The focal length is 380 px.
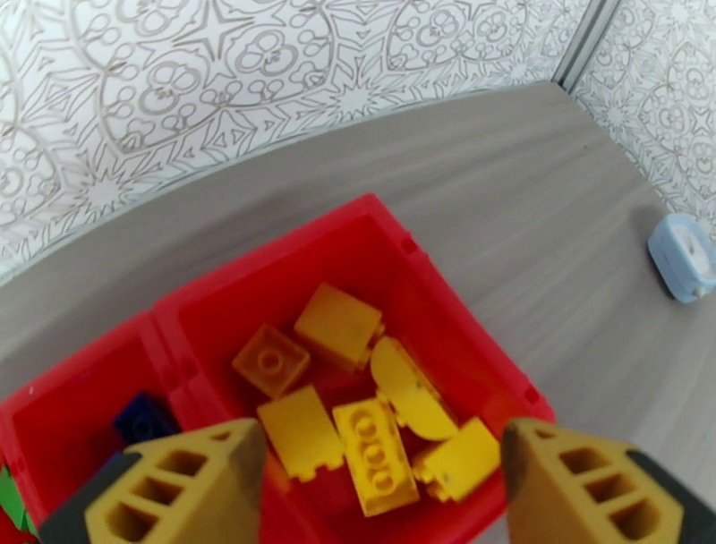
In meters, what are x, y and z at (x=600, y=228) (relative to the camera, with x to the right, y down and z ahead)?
(0.214, -0.031, 0.308)

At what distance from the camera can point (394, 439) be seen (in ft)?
0.60

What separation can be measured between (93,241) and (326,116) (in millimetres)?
236

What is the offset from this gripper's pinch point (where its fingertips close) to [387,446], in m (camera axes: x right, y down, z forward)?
(0.004, 0.051, 0.092)

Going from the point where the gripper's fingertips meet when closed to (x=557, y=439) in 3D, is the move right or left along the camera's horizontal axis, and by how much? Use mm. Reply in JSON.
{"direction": "right", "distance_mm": 40}

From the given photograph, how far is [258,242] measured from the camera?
0.25 meters

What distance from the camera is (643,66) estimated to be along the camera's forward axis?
0.35 metres

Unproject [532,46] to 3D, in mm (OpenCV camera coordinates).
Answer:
(198, -270, 380)

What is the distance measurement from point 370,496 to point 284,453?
5.3 cm

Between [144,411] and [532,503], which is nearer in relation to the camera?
[532,503]

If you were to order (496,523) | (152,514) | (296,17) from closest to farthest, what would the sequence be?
(152,514), (496,523), (296,17)

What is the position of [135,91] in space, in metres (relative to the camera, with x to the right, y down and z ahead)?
(-0.168, -0.118, 0.197)

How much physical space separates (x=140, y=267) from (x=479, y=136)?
316 millimetres

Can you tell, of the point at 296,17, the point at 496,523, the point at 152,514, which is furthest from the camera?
the point at 296,17

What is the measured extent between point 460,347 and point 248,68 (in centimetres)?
23.9

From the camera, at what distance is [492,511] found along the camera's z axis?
5.85 inches

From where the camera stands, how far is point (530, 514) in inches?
2.60

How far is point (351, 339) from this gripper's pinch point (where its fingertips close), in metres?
0.10

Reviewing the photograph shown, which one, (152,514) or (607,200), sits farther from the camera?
(607,200)

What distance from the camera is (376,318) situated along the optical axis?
199 mm

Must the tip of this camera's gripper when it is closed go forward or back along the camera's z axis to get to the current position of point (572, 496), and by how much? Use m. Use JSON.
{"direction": "back", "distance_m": 0.039}

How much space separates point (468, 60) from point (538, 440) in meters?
0.39

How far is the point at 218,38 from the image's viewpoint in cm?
20.5

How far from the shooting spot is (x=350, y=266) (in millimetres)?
210

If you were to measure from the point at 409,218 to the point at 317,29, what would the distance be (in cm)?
16.5

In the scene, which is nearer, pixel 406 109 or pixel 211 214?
pixel 211 214

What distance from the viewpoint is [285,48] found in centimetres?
24.3
